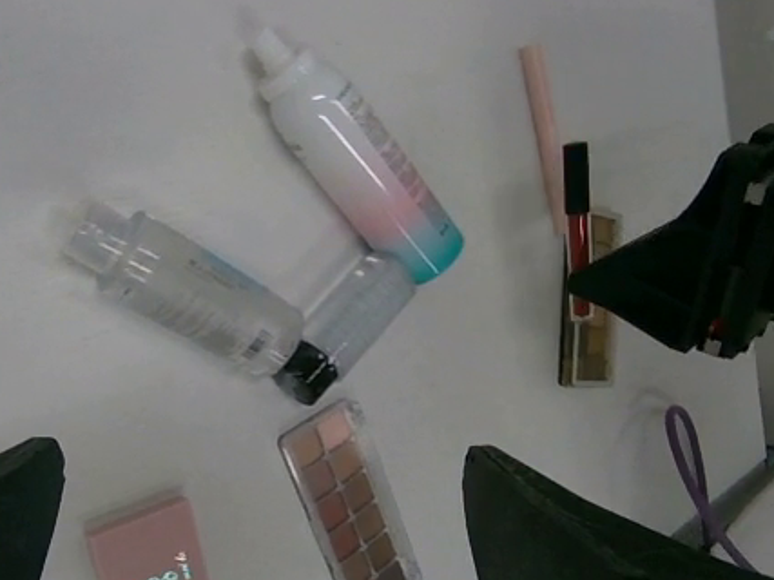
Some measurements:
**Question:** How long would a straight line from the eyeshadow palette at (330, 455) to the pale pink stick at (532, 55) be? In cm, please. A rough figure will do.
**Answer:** 30 cm.

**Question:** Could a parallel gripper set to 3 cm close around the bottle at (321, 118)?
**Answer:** No.

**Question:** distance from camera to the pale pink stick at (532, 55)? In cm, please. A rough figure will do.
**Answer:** 46 cm.

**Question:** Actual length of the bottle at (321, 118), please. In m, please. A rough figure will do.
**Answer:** 0.15 m.

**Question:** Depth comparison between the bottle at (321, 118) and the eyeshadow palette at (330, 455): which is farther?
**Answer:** The eyeshadow palette.

